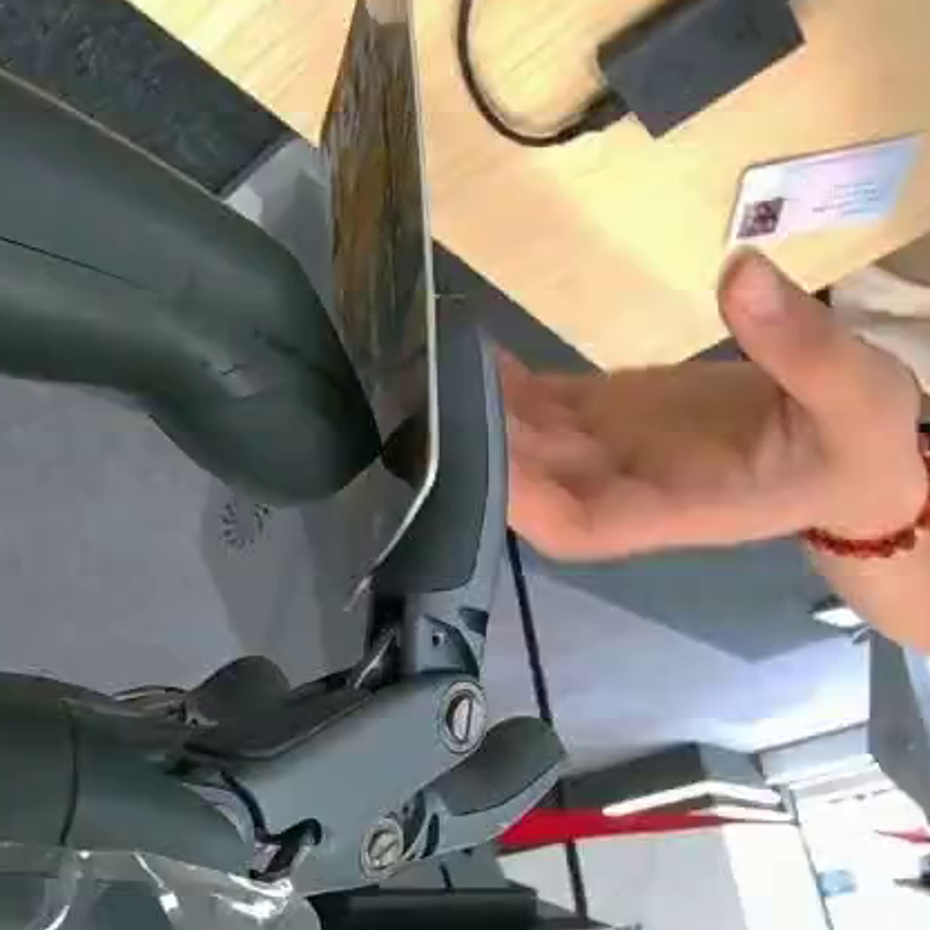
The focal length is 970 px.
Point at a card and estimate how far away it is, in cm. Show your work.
Pixel: (830, 190)
Edge pixels: (735, 209), (908, 175)
Size in the image = √((908 − 735)² + (209 − 175)²) = 176 px
Real size ≈ 8.9 cm
Distance = focal length × real size / size in the image = 970 × 8.9 / 176 = 49.1 cm
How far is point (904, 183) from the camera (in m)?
0.49
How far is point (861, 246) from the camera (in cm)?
53.1
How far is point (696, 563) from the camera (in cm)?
299.4
